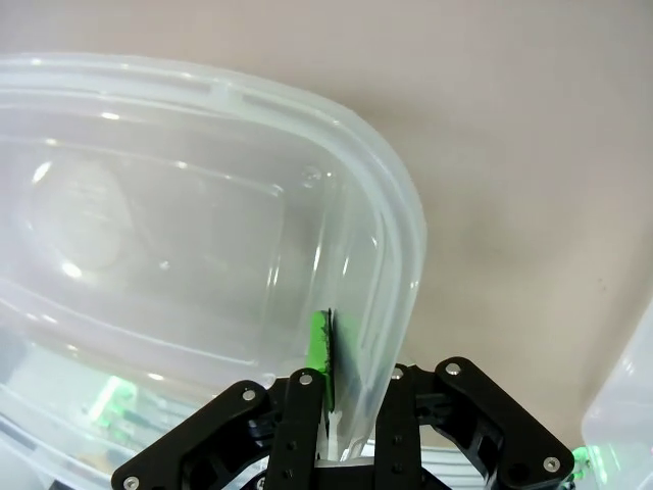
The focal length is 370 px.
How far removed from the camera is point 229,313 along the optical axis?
0.664 feet

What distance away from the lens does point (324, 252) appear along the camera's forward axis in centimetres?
18.1

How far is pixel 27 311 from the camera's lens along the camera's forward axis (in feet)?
0.72

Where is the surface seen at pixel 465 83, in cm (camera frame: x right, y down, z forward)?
(6.3, -7.6, 14.7)

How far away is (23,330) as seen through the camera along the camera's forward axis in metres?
0.23

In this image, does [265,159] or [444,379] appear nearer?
[444,379]

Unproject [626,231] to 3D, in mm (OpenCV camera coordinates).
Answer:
(177, -13, 166)

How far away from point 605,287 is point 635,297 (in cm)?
3.4

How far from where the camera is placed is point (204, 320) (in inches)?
8.09

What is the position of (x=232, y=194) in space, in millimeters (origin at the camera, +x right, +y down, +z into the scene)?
(-46, -28, 175)

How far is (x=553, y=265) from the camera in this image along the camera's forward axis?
0.584 ft

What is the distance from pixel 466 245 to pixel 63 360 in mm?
300

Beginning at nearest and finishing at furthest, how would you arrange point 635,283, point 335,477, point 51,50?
point 335,477
point 51,50
point 635,283

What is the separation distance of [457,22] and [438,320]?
0.497 feet

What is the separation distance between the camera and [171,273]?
195 millimetres

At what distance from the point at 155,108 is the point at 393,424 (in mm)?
169

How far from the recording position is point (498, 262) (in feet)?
0.59

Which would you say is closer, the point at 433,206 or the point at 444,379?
the point at 444,379

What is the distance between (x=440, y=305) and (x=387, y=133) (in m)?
0.09

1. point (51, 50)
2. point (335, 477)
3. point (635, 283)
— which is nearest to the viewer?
point (335, 477)

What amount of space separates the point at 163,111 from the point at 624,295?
11.37 inches

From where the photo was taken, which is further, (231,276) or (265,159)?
(231,276)

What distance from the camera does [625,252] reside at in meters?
0.17
